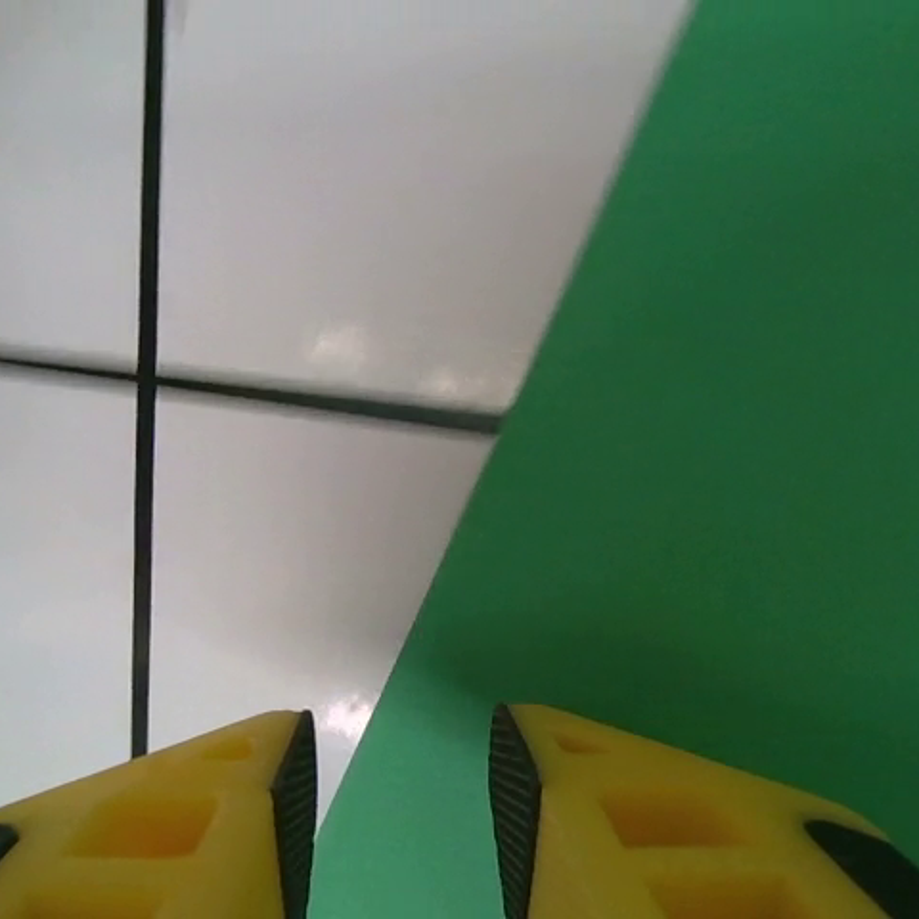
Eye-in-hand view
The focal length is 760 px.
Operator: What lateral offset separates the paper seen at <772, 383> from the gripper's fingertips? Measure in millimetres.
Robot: 42 right
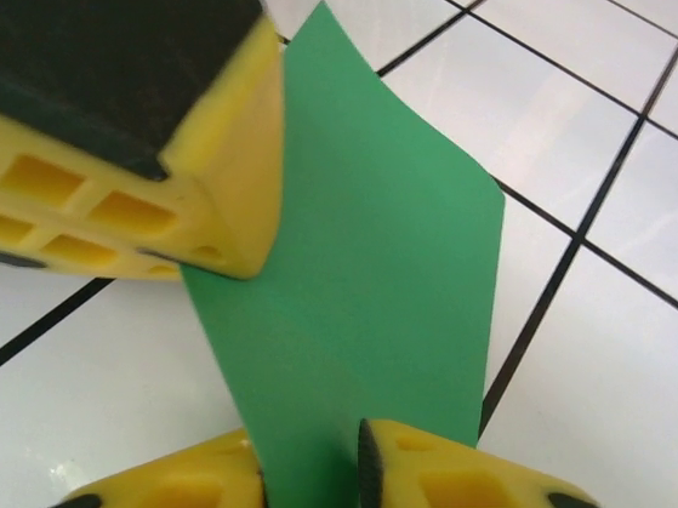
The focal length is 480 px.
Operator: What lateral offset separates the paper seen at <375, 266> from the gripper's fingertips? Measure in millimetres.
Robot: 15 right
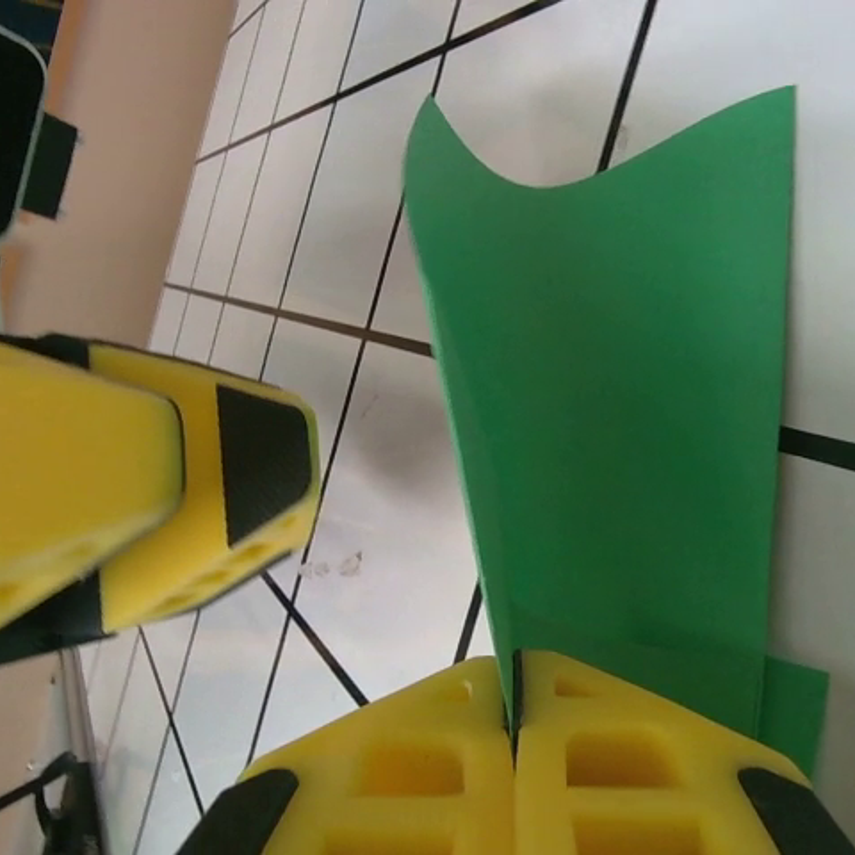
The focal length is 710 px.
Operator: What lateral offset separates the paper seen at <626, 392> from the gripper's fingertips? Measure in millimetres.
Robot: 22 right
